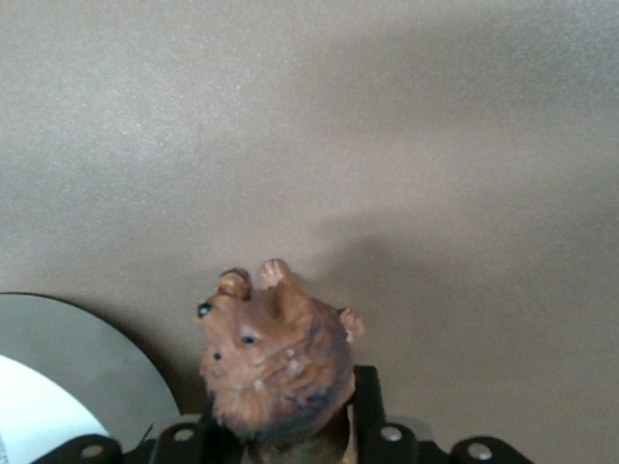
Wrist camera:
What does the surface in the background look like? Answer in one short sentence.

It is a plain, smooth, grey-beige surface with soft shadows on it.

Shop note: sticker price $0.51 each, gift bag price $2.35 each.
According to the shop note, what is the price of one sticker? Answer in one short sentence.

One sticker costs $0.51.

Give me the range from the camera to the lion statue at pixel (273,364).

Approx. 10.4cm.

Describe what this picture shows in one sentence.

A small brown-orange animal figurine sits between the black jaws of a gripper, with part of a round, pale grey object at the lower left, against a plain grey-beige surface.

From the point at (306,387), how far is the lion statue at pixel (273,364)?

Approx. 0.9cm.

Estimate the camera's range to the point at (163,299).

Approx. 18.3cm.

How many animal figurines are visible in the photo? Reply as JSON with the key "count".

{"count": 1}

